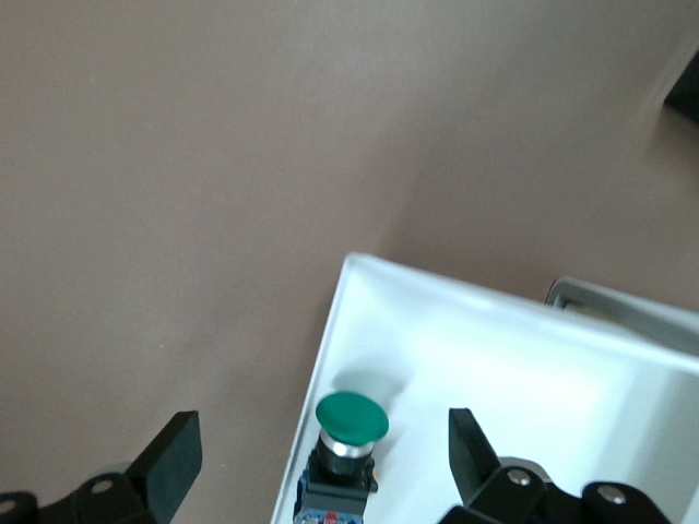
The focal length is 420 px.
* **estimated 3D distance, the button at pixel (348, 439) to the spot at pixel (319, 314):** 118 mm
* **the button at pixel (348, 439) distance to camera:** 210 mm
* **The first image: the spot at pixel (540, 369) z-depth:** 242 mm
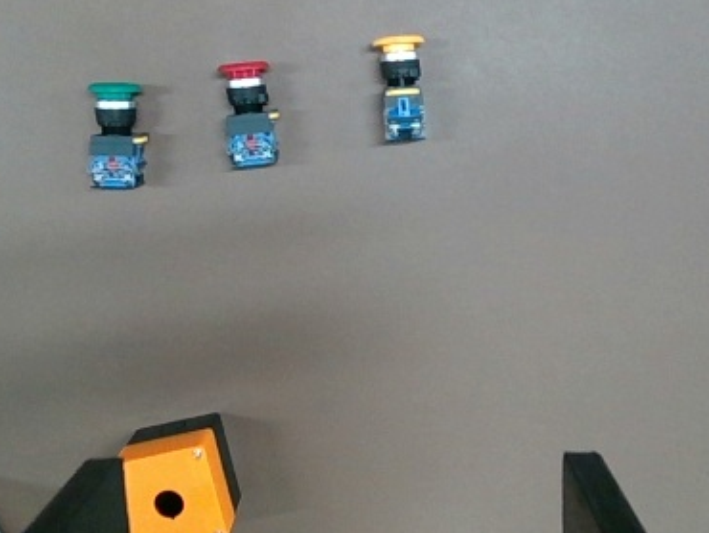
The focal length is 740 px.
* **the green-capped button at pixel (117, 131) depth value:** 550 mm
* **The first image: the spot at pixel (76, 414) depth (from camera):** 326 mm
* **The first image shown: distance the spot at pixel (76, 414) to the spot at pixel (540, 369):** 338 mm
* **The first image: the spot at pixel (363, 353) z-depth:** 227 mm
